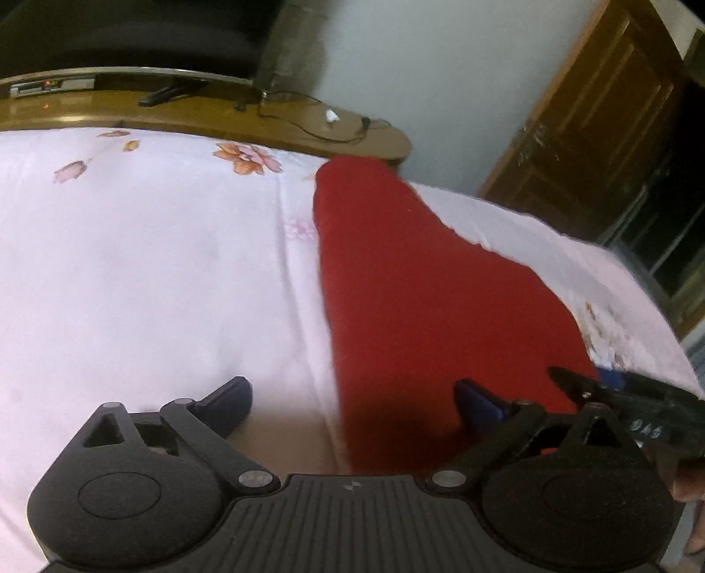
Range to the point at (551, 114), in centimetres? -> 88.3 cm, roughly.
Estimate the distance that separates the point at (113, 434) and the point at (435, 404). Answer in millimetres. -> Straight line: 127 mm.
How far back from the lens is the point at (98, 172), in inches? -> Around 7.4 in.
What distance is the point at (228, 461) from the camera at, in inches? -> I'd say 2.7 in.
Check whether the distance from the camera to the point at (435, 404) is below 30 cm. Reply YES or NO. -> YES
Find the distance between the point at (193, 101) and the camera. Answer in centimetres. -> Approximately 53.7 cm.
